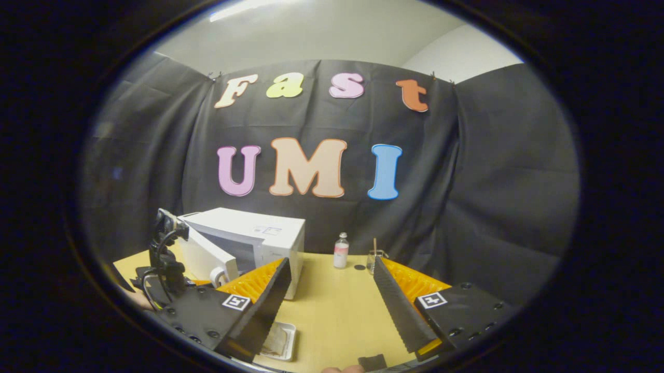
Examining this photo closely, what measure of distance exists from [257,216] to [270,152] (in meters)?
0.365

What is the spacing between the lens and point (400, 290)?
0.082 meters

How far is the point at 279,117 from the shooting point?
2.453 feet

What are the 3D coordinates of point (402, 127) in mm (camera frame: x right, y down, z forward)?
(354, -366, 733)

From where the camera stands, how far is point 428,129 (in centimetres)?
72.5

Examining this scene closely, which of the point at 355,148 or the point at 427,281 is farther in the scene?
the point at 355,148

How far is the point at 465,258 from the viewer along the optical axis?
1.850 feet

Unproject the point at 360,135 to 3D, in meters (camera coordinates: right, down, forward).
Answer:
(0.133, -0.299, 0.752)

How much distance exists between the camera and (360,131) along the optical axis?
0.749m

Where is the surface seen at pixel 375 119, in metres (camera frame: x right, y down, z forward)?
(0.209, -0.402, 0.736)

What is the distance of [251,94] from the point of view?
73.1 centimetres

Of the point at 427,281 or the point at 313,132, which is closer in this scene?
the point at 427,281

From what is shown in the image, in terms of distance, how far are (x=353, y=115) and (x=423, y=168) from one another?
46.7 centimetres

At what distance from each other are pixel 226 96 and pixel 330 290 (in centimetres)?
131.0

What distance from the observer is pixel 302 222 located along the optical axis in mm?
630

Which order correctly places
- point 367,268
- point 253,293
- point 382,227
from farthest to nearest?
point 382,227 > point 367,268 > point 253,293

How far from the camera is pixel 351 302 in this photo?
438 millimetres

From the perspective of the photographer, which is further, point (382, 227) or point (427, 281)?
point (382, 227)

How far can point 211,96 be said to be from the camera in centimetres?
72.6

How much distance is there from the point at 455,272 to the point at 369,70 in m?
1.371

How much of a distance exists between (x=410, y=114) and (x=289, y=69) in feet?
2.525

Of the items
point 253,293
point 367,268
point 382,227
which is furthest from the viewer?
point 382,227

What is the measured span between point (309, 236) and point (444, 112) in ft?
3.540
